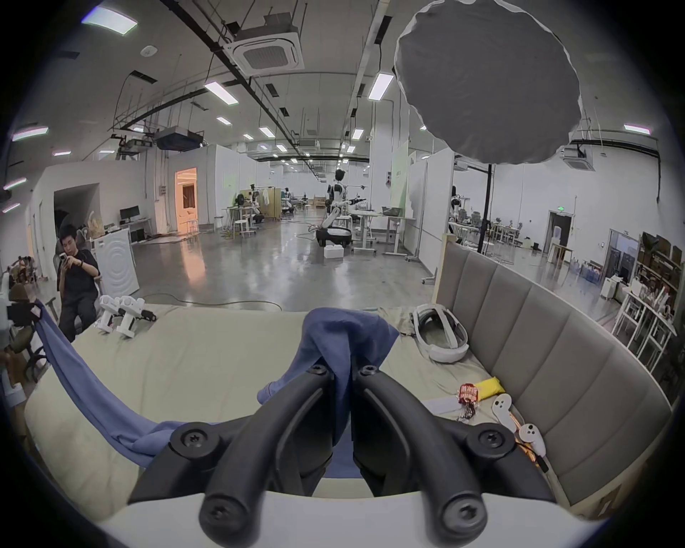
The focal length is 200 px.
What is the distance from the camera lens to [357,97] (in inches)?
179.71

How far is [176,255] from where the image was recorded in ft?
11.275

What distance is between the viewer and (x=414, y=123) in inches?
199.22

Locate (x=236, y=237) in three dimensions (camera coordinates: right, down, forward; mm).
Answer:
(-2794, -980, 4832)

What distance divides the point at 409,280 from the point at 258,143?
7.216 meters

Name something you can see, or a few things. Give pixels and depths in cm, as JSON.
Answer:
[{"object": "headset", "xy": [441, 334], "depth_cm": 71.0}]

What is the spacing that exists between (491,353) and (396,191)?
12.269 feet

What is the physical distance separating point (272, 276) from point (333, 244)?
5.313 feet

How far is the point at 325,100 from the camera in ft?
15.997

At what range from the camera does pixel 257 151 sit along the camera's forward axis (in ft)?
20.279

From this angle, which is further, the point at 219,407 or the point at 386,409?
the point at 219,407

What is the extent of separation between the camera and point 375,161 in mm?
5110

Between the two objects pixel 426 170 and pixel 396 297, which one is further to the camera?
pixel 426 170

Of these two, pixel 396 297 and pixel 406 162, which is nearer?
pixel 396 297

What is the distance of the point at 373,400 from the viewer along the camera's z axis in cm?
7.0

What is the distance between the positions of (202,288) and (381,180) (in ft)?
16.630

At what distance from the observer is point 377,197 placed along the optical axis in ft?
17.654

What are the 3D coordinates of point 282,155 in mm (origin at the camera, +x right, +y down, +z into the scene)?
(-2144, -4213, 6212)
